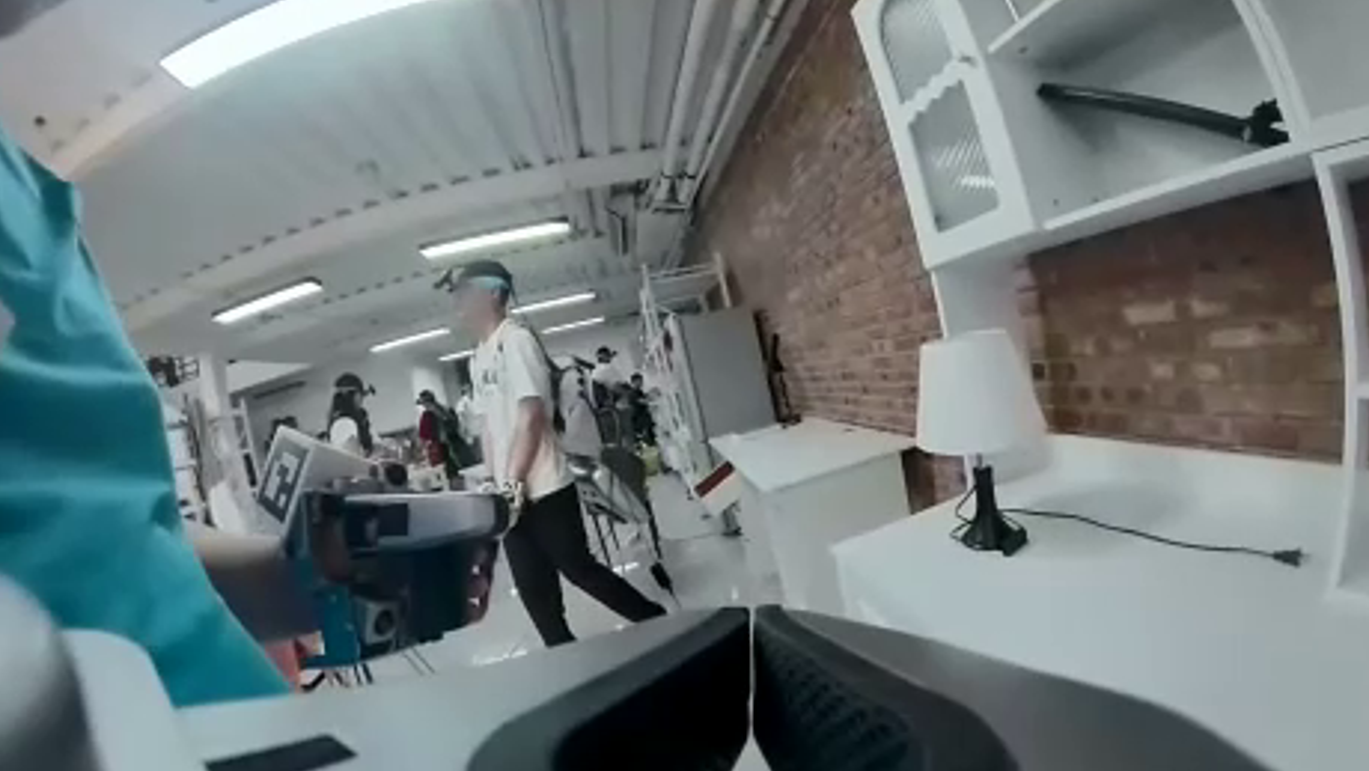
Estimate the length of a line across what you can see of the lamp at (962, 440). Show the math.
True size ≈ 18.6 cm
Edge pixels: (918, 440), (1040, 440)
Apparent size = 1040 - 918 = 122 px
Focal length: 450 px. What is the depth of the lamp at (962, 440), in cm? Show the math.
Distance from the camera = focal length · true size / apparent size = 450 · 18.6 / 122 = 68.6 cm
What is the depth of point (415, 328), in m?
4.069
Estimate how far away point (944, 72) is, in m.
0.677
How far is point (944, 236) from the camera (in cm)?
81.6
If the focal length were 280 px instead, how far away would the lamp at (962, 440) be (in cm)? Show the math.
Distance from the camera = focal length · true size / apparent size = 280 · 18.6 / 122 = 42.7 cm
